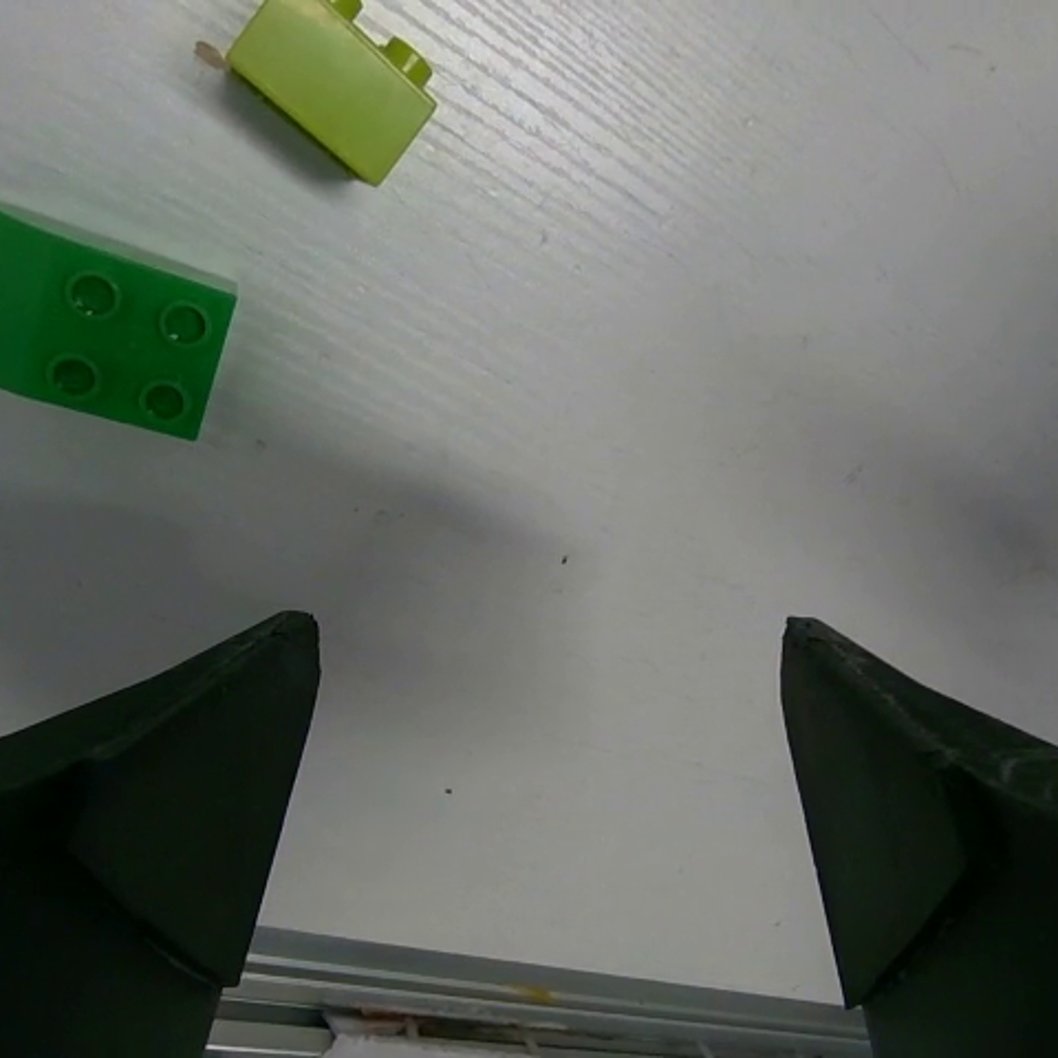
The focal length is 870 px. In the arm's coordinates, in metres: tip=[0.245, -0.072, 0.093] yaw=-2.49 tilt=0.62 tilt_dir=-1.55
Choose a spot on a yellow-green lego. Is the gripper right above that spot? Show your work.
Yellow-green lego: at (351, 89)
Spot straight below the gripper: (431, 488)
Offset right in the picture ≈ -0.017 m
Offset up in the picture ≈ 0.088 m
Picture right, in the arm's axes = (cos(yaw), sin(yaw)) = (cos(-2.49), sin(-2.49)) = (-0.795, -0.606)
Picture up, in the arm's axes = (-sin(yaw), cos(yaw)) = (0.606, -0.795)
Move = offset right * picture right + offset up * picture up = -0.017 * (-0.795, -0.606) + 0.088 * (0.606, -0.795) = (0.067, -0.060) m
Goal = tip + move = (0.245, -0.072) + (0.067, -0.060) = (0.312, -0.132) m
Length of the move = sqrt(0.067^2 + (-0.060)^2) = 0.090 m
Lined up (within 0.02 m)? 0.090 >= 0.02, so no
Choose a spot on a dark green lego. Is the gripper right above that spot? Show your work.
Dark green lego: at (80, 320)
Spot straight below the gripper: (431, 488)
Offset right in the picture ≈ -0.069 m
Offset up in the picture ≈ 0.049 m
Picture right, in the arm's axes = (cos(yaw), sin(yaw)) = (cos(-2.49), sin(-2.49)) = (-0.795, -0.606)
Picture up, in the arm's axes = (-sin(yaw), cos(yaw)) = (0.606, -0.795)
Move = offset right * picture right + offset up * picture up = -0.069 * (-0.795, -0.606) + 0.049 * (0.606, -0.795) = (0.085, 0.003) m
Goal = tip + move = (0.245, -0.072) + (0.085, 0.003) = (0.330, -0.069) m
Length of the move = sqrt(0.085^2 + 0.003^2) = 0.085 m
Lined up (within 0.02 m)? 0.085 >= 0.02, so no
